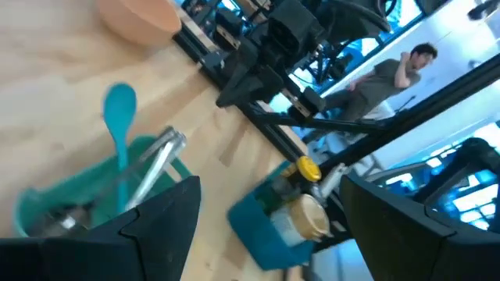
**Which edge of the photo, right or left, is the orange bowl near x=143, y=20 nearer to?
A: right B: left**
B

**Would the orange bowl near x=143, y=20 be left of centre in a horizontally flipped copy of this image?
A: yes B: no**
B

